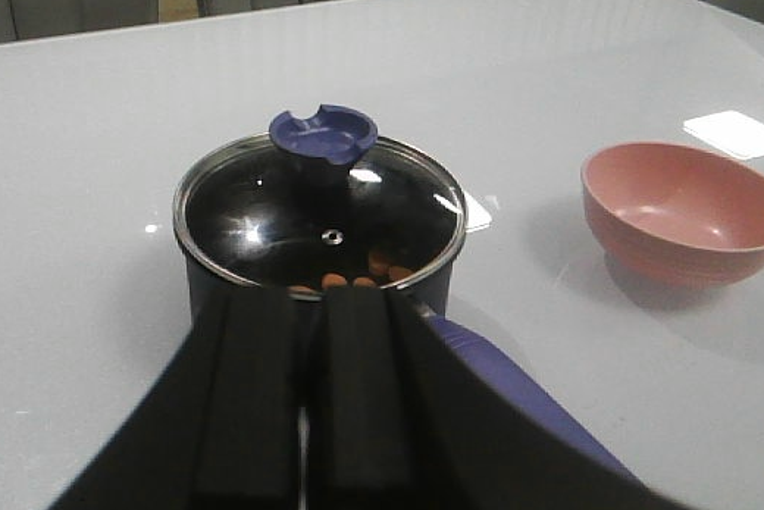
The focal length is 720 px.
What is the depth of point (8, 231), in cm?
54.0
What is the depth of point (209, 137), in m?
0.67
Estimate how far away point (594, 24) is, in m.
0.92
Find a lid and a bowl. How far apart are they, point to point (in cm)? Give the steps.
Lid: pixel (387, 224), depth ~ 39.7 cm
Bowl: pixel (686, 216), depth ~ 53.1 cm
Difference across the image ~ 23.3 cm
Depth difference = 53.1 - 39.7 = 13.4 cm
Straight-line distance = sqrt(difference across the image**2 + depth difference**2) = sqrt(23.3**2 + 13.4**2) = 26.9 cm
